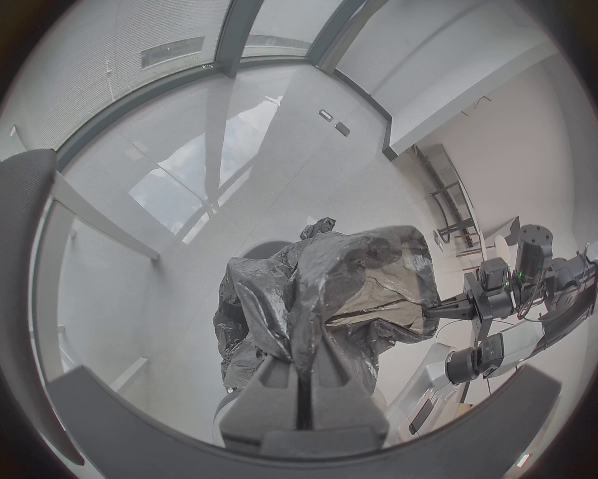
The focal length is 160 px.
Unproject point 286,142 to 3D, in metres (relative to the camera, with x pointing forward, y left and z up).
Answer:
(0.756, 0.066, 0.505)

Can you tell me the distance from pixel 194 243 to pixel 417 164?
8.852ft

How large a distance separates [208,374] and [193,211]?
0.523 meters

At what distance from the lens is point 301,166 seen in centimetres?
75.4

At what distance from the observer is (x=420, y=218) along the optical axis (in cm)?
129.6

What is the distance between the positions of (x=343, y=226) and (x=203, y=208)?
603 mm

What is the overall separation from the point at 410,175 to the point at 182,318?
2.184 metres

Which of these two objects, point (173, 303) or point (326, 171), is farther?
point (326, 171)

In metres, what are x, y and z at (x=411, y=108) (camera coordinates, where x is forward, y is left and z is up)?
(1.286, -1.311, 1.525)

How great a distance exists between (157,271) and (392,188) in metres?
1.502

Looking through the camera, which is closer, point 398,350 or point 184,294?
point 184,294

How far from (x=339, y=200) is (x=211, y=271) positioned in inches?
26.20

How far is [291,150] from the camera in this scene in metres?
0.756

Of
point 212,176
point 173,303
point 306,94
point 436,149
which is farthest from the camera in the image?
point 436,149

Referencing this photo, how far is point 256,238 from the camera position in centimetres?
56.2

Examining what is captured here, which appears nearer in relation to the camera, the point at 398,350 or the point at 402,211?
the point at 398,350

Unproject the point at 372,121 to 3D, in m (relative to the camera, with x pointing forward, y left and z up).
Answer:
(1.513, -0.865, 1.386)

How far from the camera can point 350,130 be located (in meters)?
1.134

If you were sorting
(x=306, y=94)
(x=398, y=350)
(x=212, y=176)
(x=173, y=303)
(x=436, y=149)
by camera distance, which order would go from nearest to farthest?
(x=173, y=303) < (x=212, y=176) < (x=398, y=350) < (x=306, y=94) < (x=436, y=149)

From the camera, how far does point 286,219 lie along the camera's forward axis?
2.082 ft

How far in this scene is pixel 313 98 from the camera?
1060 mm

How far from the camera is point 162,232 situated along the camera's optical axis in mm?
418

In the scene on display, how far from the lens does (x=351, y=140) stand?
108.3 cm
